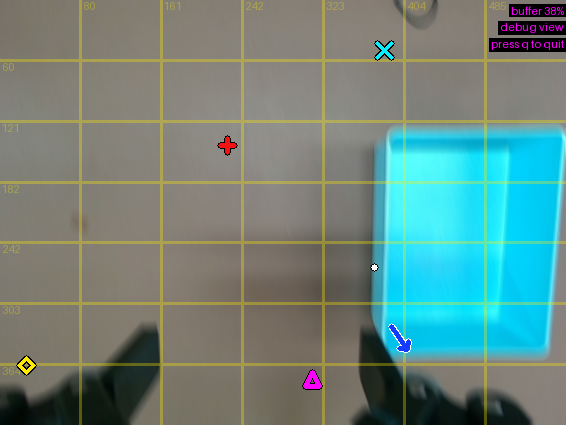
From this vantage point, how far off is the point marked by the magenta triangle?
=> 603 mm
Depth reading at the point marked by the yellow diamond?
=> 604 mm
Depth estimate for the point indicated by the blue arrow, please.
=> 506 mm
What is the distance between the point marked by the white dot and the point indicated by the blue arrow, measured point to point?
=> 132 mm
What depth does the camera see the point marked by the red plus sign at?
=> 559 mm
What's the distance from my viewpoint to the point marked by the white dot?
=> 567 mm
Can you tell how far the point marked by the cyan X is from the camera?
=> 541 mm
